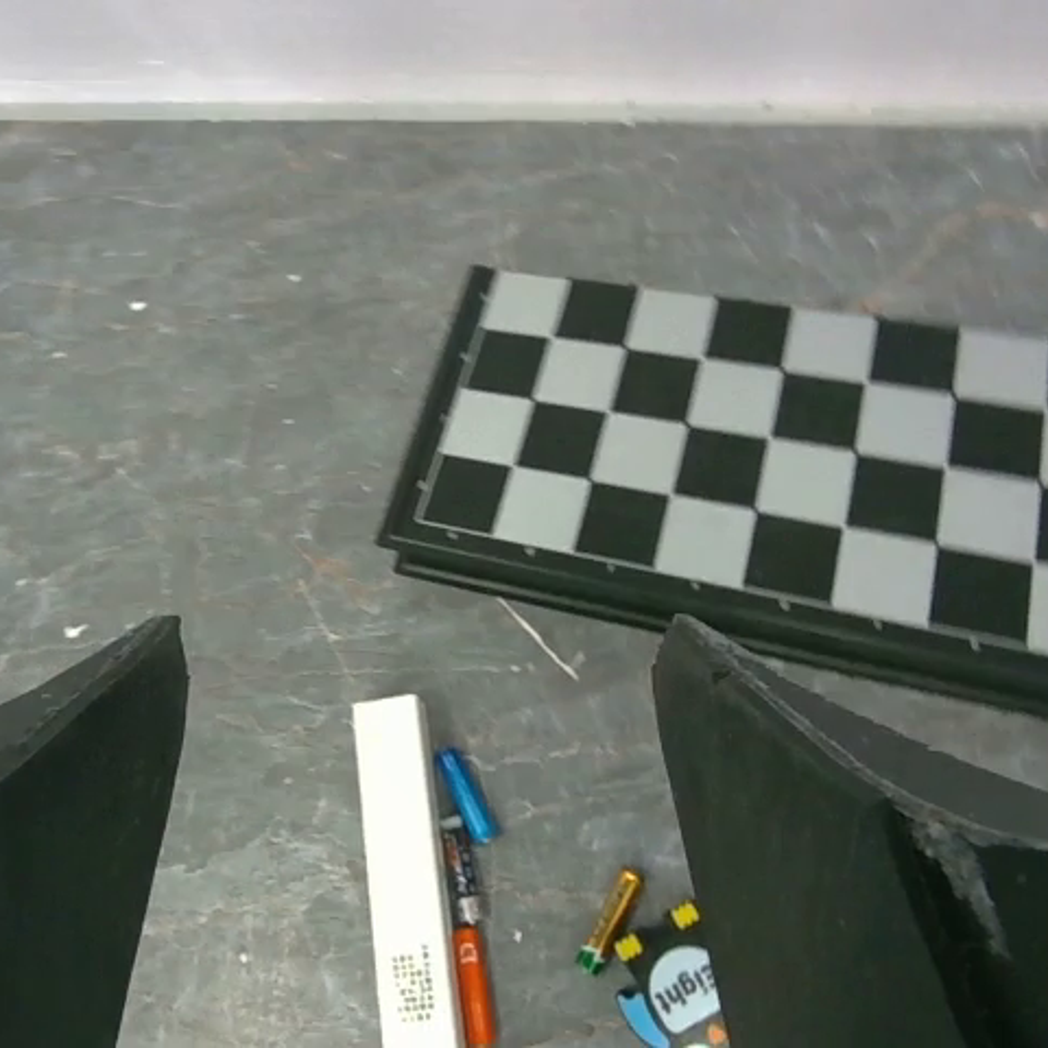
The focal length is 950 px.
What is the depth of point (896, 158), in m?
0.50
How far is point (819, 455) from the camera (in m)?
0.40
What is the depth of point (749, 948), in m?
0.10
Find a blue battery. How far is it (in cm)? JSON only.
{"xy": [470, 802], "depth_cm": 40.0}
